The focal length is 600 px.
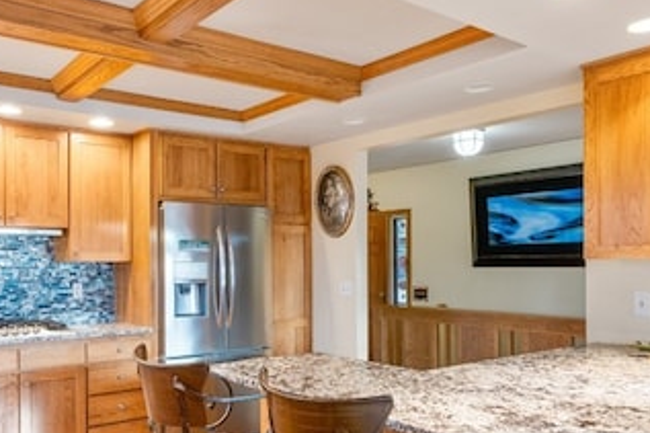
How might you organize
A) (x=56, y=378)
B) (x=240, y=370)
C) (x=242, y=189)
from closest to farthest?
1. (x=240, y=370)
2. (x=56, y=378)
3. (x=242, y=189)

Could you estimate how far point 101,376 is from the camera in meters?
3.53

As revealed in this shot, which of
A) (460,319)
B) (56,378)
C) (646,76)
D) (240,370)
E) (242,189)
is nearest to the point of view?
(240,370)

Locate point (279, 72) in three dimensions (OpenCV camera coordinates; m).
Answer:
(-0.24, -0.70, 3.01)

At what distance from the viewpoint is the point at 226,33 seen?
2731 millimetres

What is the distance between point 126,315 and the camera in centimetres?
405

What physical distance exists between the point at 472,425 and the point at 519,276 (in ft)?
15.1

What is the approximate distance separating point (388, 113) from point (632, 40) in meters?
1.36

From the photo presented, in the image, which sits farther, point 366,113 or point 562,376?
point 366,113

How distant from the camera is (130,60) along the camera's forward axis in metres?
2.57

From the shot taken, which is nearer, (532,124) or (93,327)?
(93,327)

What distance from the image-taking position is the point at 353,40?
2933 millimetres

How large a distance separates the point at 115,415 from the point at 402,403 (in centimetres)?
246

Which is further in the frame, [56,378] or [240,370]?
[56,378]

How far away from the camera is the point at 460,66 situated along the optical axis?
2951 millimetres

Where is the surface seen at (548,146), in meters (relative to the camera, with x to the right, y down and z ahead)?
(1.94, -0.60, 5.78)

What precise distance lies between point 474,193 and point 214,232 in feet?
10.4

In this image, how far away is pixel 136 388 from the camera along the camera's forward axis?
144 inches

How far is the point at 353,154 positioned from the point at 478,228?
2.30 meters

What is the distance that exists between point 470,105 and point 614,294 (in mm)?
1240

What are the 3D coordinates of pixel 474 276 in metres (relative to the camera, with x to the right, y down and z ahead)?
(1.46, 0.62, 6.32)

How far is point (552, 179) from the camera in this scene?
5.68m

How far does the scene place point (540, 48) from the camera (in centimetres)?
269
